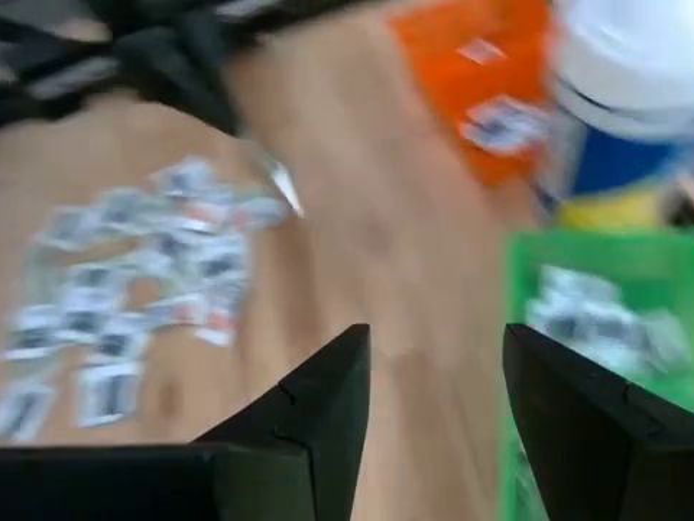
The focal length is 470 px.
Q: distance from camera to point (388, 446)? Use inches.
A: about 14.5 inches
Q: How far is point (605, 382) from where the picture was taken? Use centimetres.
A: about 7.0 centimetres
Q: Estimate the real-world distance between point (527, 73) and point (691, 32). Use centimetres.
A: about 25.9 centimetres
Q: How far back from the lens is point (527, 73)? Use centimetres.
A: about 46.0 centimetres
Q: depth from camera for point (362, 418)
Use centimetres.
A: about 9.2 centimetres
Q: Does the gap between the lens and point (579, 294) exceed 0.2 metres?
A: yes
